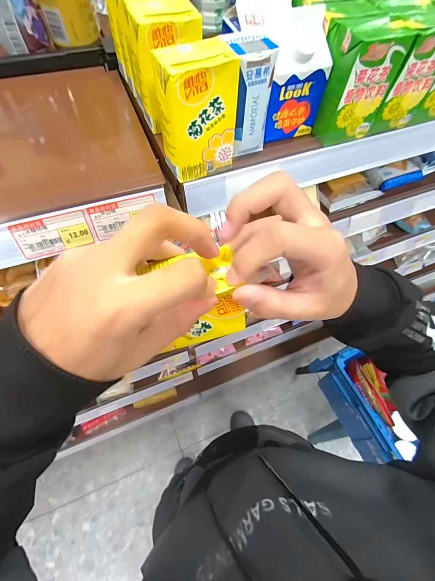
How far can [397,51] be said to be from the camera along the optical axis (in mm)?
273

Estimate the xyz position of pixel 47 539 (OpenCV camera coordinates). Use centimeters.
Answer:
(-71.1, 103.7, 119.0)

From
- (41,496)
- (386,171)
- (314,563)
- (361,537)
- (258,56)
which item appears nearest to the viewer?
(314,563)

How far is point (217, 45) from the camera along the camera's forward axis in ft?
0.779

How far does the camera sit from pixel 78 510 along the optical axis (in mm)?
1230

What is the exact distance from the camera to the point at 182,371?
103.3 cm

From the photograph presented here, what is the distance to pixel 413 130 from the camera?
1.426 feet

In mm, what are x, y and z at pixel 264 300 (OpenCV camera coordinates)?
(30, 6, 184)

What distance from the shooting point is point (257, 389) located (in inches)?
58.65

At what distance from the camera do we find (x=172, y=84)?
0.222m

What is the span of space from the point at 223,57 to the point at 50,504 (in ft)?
5.472

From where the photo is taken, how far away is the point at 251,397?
1.489 m

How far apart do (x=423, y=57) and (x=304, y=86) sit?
12.0 centimetres

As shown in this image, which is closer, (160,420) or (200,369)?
(200,369)

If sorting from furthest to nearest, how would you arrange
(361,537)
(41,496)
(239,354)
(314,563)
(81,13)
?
1. (41,496)
2. (239,354)
3. (81,13)
4. (361,537)
5. (314,563)

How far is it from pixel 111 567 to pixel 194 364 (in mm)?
890

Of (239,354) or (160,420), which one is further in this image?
(160,420)

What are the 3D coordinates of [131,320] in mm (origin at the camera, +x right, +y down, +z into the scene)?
(-40, 14, 131)

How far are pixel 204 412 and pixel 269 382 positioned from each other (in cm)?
36.9

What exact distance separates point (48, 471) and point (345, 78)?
66.15 inches

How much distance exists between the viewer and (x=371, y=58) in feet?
0.889

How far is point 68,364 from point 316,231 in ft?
0.497

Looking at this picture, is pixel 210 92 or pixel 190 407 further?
pixel 190 407
